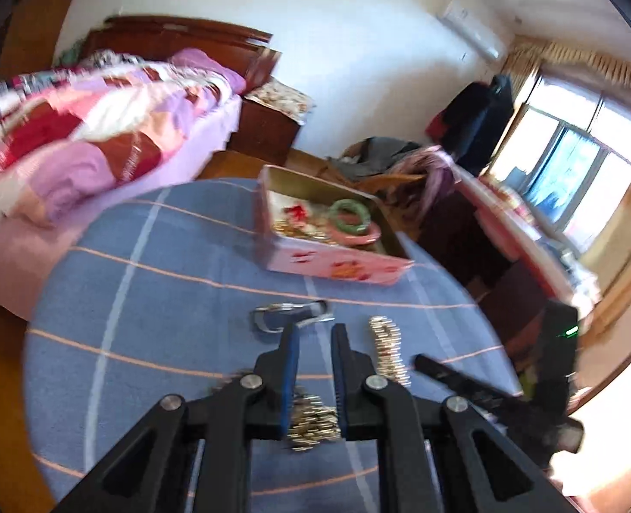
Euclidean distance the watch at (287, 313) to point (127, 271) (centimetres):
15.0
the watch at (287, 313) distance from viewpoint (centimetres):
23.6
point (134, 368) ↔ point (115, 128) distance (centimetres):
71.0
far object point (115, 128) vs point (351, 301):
point (115, 128)
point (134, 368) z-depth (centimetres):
13.6
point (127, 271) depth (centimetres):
18.4
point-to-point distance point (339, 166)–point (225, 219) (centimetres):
117.0
